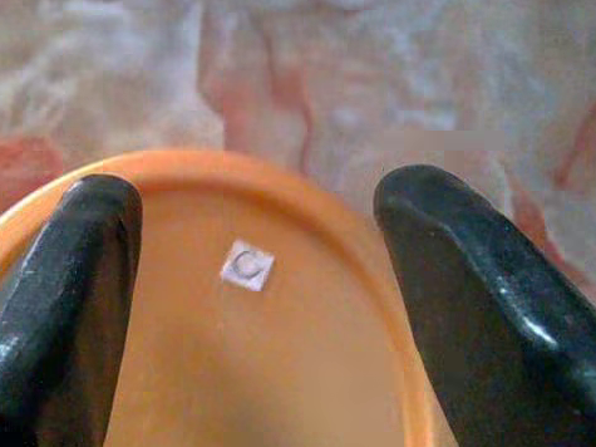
How far from the small white sticker is the orange dish?
Approx. 2.5 cm.
Any idea how wide the small white sticker is?
Approx. 1.2 cm.
